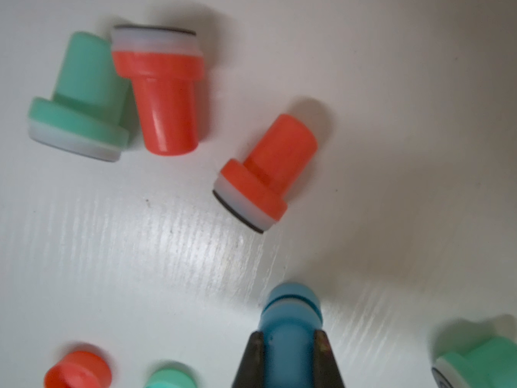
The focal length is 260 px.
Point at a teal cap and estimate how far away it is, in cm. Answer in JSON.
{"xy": [73, 122], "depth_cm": 7.3}
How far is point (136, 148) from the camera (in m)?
0.10
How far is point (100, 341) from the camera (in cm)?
11.5
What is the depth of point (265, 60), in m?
0.09
